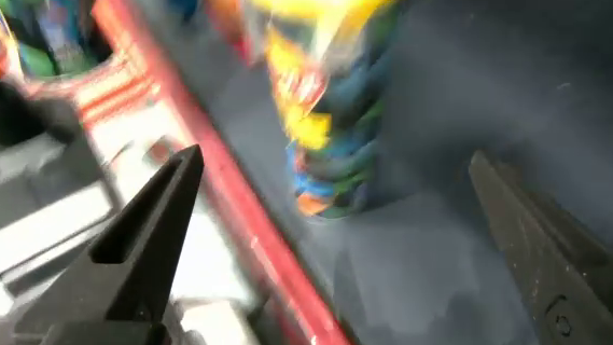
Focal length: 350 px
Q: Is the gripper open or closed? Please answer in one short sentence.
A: The gripper is open.
Q: Would you say pixel x=503, y=49 or pixel x=52, y=153 is farther from the camera?
A: pixel x=52, y=153
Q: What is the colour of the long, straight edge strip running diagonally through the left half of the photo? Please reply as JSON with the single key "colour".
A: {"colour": "red"}
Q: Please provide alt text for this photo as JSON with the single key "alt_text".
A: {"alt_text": "Blurry view between two dark gripper fingers, showing a multicoloured object on a dark grey surface beside a diagonal strip."}
Q: Please tell me the depth of pixel x=490, y=133 as seen from the camera.
A: 33.9 cm
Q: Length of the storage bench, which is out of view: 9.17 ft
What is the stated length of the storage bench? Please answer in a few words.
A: 9.17 ft
Q: Which object, the can at x=332, y=136 or pixel x=507, y=191, has more distance to the camera?
A: the can at x=332, y=136
